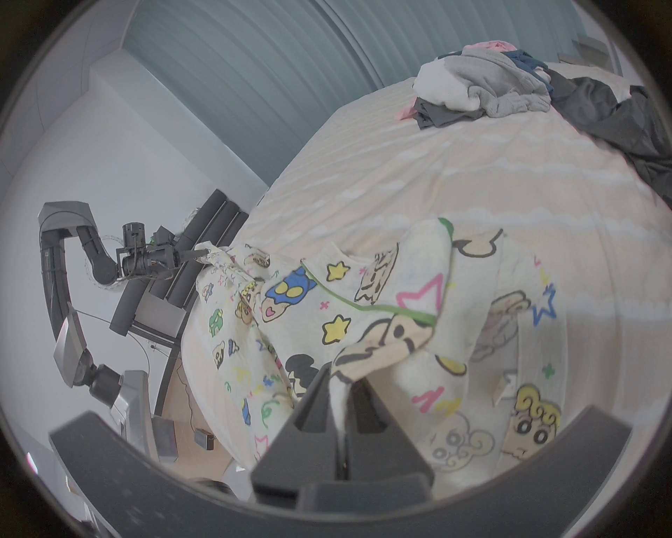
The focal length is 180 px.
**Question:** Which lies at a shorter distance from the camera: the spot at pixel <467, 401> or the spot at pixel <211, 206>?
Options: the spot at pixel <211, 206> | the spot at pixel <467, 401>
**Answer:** the spot at pixel <467, 401>

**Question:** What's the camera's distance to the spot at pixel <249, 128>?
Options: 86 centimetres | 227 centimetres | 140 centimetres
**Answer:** 140 centimetres

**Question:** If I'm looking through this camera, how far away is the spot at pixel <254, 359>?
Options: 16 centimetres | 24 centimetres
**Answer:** 16 centimetres

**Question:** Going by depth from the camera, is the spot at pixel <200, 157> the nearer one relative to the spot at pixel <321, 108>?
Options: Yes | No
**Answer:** No

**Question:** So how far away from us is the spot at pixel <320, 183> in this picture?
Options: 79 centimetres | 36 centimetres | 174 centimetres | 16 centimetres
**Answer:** 36 centimetres

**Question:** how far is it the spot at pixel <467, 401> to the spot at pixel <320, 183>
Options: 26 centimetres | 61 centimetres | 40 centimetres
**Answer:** 40 centimetres

